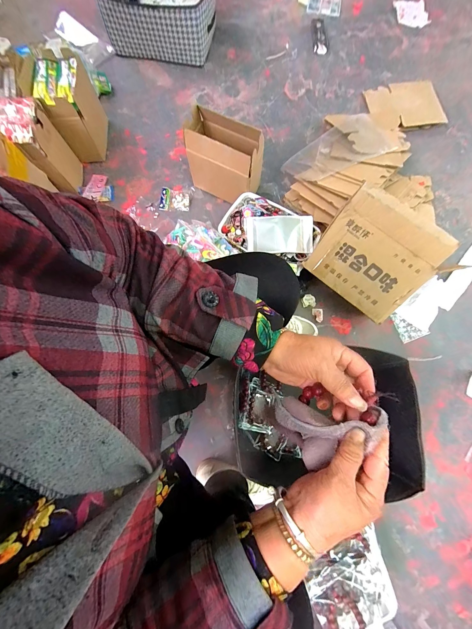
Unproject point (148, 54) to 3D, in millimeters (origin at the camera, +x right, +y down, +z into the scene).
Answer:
(-365, -1084, 1049)

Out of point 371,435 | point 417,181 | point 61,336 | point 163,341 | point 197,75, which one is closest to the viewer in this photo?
point 61,336

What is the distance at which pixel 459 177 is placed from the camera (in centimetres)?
99.6

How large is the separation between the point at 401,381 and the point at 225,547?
583 millimetres

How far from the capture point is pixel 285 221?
759 millimetres

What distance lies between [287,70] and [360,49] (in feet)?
1.269

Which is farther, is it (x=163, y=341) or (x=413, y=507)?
(x=413, y=507)

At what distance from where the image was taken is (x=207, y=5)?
919mm

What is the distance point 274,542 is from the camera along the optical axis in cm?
23.1

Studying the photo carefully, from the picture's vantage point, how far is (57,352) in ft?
0.568

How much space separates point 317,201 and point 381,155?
0.278m

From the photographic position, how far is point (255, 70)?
109.3 centimetres

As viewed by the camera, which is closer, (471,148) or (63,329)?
(63,329)

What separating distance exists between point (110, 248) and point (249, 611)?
0.344m

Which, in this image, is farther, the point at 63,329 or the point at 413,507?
the point at 413,507

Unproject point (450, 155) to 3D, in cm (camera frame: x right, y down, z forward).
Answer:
(88.0, -65.6, 103.7)

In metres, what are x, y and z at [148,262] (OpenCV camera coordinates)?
(-0.100, -0.059, 0.287)

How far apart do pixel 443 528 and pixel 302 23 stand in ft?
6.430

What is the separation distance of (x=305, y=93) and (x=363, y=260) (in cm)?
89.8

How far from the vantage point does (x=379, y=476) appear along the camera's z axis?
243 millimetres

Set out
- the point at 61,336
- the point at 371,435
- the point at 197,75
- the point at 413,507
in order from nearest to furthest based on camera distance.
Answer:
the point at 61,336 < the point at 371,435 < the point at 413,507 < the point at 197,75

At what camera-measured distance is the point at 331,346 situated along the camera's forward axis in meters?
0.277

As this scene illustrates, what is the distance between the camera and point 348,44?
45.44 inches
